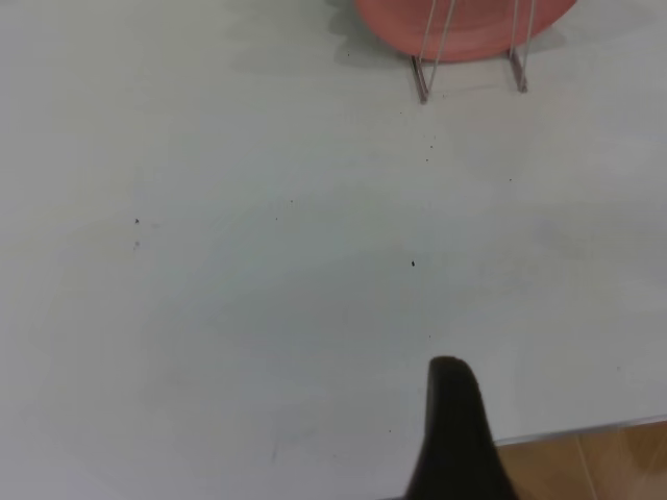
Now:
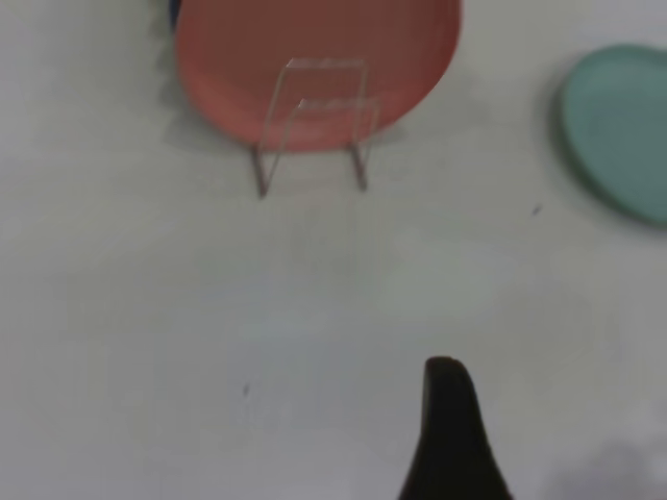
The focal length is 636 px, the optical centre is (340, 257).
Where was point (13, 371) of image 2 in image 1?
[217, 248]
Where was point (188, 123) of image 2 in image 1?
[354, 45]
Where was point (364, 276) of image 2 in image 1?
[524, 169]
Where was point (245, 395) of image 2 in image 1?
[412, 272]
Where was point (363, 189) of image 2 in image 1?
[522, 92]
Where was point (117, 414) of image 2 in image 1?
[302, 283]
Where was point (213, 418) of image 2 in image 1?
[384, 289]
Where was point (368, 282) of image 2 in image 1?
[529, 175]
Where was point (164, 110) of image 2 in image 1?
[333, 36]
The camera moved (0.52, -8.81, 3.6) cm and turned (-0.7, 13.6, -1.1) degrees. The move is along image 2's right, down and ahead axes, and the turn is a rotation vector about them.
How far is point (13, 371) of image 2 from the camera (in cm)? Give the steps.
Match in image 1: (217, 248)
Lens distortion: small
With the camera's turn undone = (217, 248) rotated by (0.7, -13.6, 1.1) degrees = (50, 235)
Disparity in y = 235 − 371 = -136 px
Pixels from centre = 235 − 257 = -22 px
Depth = (focal length × move down − pixels from centre × move ahead) ÷ disparity = (636 × (-8.81) − (-22) × 3.6) ÷ (-136) = (-5603.16 − (-79.2)) ÷ (-136) = -5523.96 ÷ (-136) = 40.6 cm
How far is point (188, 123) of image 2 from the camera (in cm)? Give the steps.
Match in image 1: (354, 45)
Lens distortion: small
With the camera's turn undone = (354, 45) rotated by (0.7, -13.6, 1.1) degrees = (205, 30)
Disparity in y = 30 − 123 = -93 px
Pixels from centre = 30 − 257 = -227 px
Depth = (focal length × move down − pixels from centre × move ahead) ÷ disparity = (636 × (-8.81) − (-227) × 3.6) ÷ (-93) = (-5603.16 − (-817.2)) ÷ (-93) = -4785.96 ÷ (-93) = 51.5 cm
